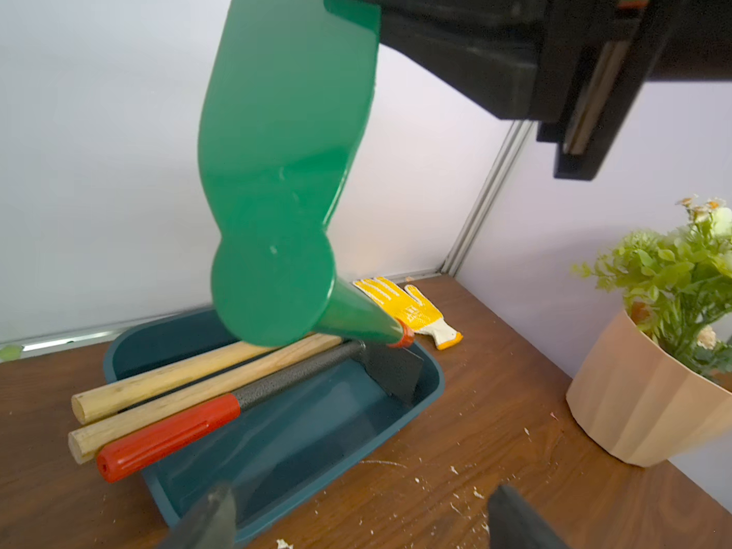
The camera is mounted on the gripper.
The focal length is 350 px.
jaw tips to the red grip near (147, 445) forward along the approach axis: 13 cm
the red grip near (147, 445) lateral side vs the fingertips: left
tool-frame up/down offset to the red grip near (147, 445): 13 cm down
